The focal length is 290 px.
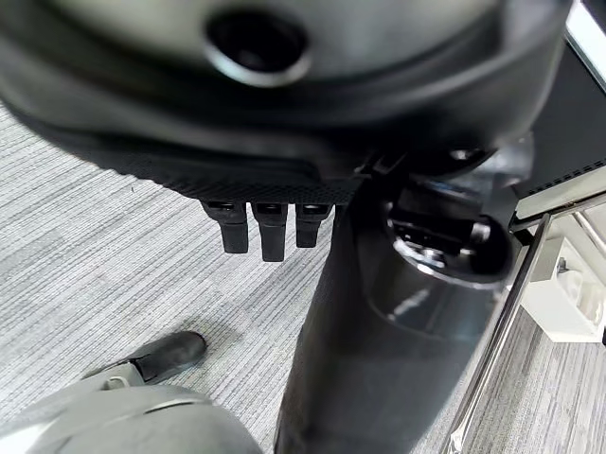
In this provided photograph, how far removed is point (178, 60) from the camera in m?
0.045

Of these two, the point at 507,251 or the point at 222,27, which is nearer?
the point at 222,27

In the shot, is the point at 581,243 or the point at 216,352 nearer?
the point at 216,352

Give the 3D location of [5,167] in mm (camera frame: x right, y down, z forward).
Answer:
(-583, -132, 528)

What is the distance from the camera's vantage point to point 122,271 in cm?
56.8

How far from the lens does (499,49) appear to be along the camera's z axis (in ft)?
0.144

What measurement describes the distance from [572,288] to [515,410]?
41.8 cm

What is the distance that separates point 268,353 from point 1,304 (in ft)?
1.593

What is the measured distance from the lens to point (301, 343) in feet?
0.314

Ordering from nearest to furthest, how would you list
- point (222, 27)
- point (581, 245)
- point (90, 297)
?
point (222, 27) < point (90, 297) < point (581, 245)

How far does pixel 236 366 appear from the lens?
61.2cm

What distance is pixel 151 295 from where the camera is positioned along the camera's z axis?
1.900 ft

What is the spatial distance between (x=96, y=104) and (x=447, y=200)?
0.073 meters

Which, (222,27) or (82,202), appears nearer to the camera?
(222,27)

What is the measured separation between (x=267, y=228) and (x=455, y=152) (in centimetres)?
11.0

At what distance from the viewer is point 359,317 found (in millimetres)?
72

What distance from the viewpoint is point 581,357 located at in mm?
1072

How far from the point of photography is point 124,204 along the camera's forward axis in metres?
0.594

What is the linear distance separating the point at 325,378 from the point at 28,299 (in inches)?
26.15

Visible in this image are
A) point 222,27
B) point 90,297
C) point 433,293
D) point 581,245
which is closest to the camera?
point 222,27

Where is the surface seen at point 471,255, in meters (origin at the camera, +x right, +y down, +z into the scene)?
(0.038, 0.004, 0.070)

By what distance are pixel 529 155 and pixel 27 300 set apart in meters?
0.719

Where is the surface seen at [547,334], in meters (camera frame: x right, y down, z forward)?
(0.819, 0.340, 1.013)
